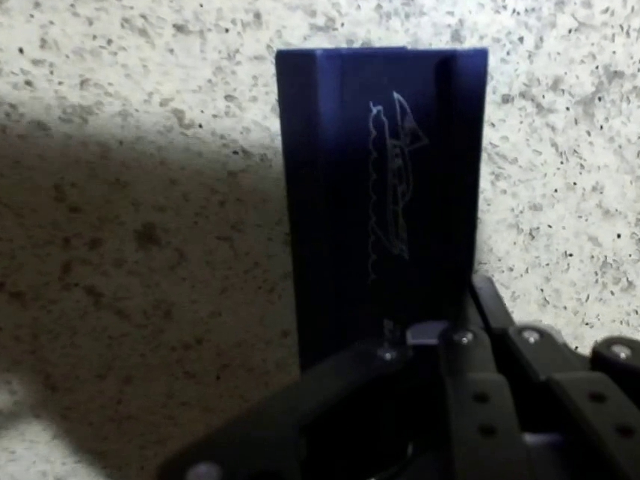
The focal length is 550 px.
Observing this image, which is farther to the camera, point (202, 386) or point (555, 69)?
point (202, 386)

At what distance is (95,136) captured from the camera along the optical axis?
26.3cm

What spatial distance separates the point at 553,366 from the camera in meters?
0.11

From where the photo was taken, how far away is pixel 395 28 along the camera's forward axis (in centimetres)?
24.4

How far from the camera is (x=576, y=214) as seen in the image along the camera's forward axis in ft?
0.89

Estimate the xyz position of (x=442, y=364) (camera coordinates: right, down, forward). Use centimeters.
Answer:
(2.6, 2.6, 11.3)

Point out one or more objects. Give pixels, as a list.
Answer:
- case (344, 206)

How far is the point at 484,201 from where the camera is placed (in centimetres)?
27.1

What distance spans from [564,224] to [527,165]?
0.04m

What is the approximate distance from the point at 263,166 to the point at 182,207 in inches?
1.80

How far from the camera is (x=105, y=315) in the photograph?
29.5 cm

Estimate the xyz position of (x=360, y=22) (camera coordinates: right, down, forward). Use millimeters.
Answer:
(18, -96, 244)

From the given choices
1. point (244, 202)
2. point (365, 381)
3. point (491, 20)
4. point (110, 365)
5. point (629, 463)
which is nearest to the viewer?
point (629, 463)

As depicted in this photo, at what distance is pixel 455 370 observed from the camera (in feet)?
0.35

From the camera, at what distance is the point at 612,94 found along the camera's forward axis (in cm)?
25.2

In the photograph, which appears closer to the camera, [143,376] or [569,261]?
[569,261]

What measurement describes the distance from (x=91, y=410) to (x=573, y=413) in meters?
0.29

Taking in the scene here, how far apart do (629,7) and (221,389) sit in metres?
0.28
